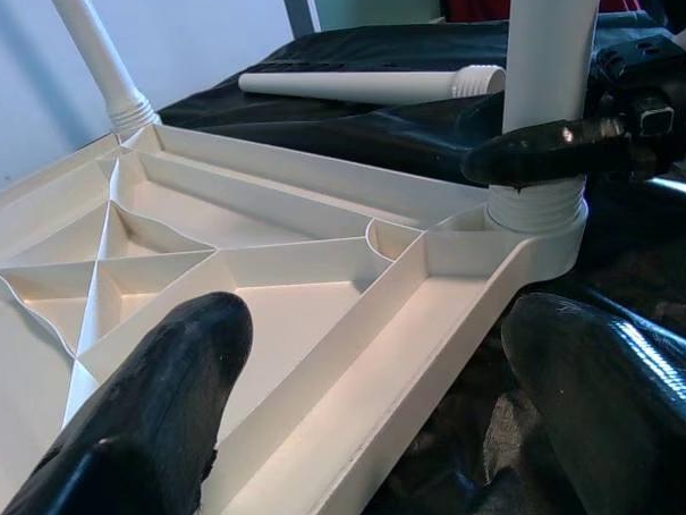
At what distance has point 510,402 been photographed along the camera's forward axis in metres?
0.181

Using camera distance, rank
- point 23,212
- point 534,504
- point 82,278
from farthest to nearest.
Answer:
point 23,212 > point 82,278 > point 534,504

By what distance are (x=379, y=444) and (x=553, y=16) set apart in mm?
175

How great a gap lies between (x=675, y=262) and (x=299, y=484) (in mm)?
197

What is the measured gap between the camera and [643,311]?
20.2 centimetres

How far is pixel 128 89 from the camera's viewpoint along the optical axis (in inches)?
19.39

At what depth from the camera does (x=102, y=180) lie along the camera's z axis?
0.459 m

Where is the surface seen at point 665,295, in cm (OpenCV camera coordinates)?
(14.3, 1.7, 20.4)

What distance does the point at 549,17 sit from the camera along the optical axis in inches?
7.21

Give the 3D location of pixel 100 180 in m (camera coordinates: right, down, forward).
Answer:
(-0.242, -0.076, 0.459)

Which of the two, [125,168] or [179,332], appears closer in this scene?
[179,332]

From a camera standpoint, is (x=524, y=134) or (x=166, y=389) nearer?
(x=166, y=389)

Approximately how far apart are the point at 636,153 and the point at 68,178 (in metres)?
0.475

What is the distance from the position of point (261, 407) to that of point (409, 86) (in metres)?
0.330

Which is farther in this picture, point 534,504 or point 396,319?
point 396,319

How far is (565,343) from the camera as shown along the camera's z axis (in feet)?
0.263

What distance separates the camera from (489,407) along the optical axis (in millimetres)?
181

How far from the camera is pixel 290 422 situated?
0.183 m

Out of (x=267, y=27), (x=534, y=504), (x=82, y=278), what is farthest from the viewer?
(x=267, y=27)

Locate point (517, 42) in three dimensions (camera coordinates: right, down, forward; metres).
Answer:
(0.074, -0.091, 0.196)

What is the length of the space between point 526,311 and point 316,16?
86.1 centimetres

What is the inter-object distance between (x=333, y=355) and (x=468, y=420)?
0.059 m

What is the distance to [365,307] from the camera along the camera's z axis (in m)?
0.205
